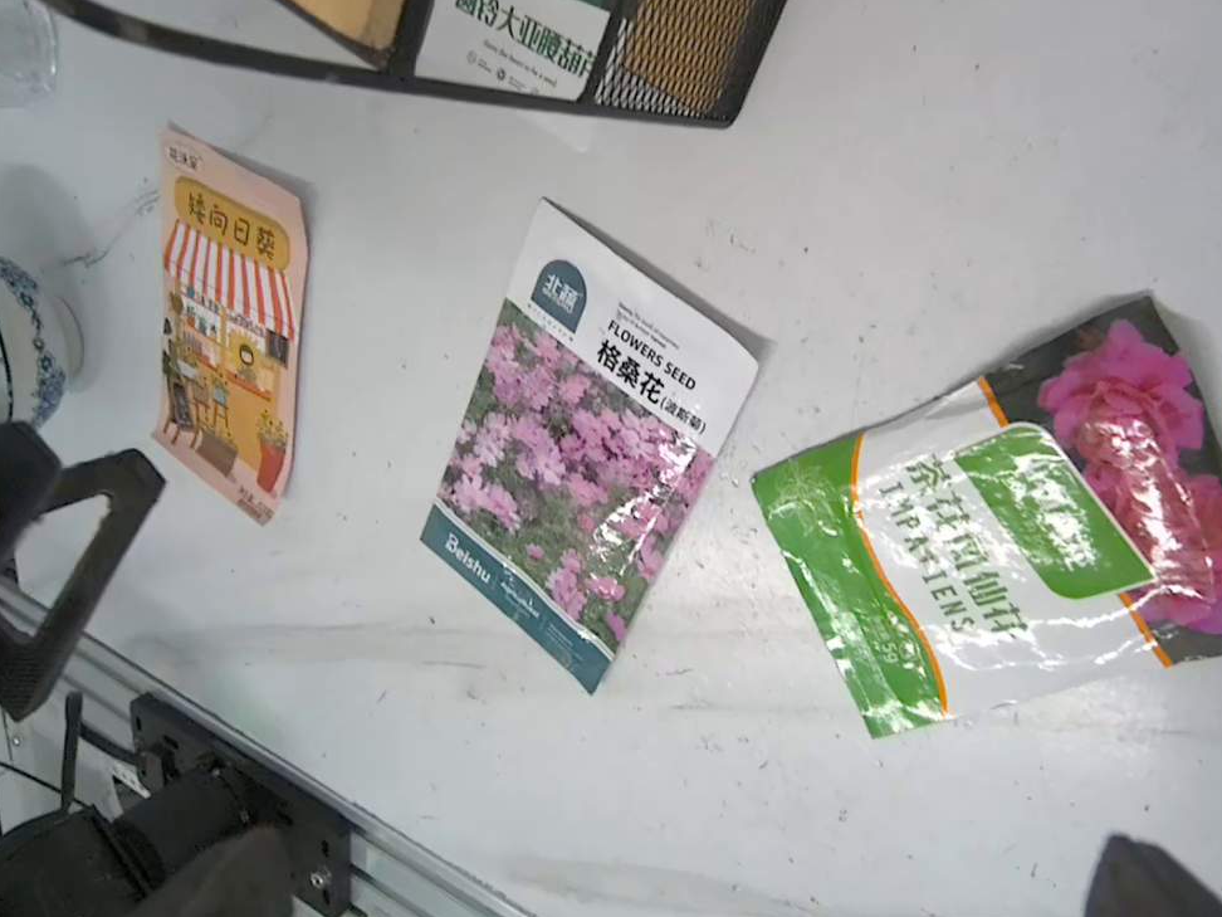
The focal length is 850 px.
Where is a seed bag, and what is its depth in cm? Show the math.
Position in the image: (1023, 541)
Endpoints: (954, 390), (1088, 678)
Size in pixels = √((1088 − 954)² + (678 − 390)²) = 318 px
True size ≈ 10.0 cm
Depth = focal length × true size / size in pixels = 850 × 10.0 / 318 = 26.7 cm
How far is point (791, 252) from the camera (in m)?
0.30
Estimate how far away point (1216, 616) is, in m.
0.26
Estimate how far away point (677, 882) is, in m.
0.39
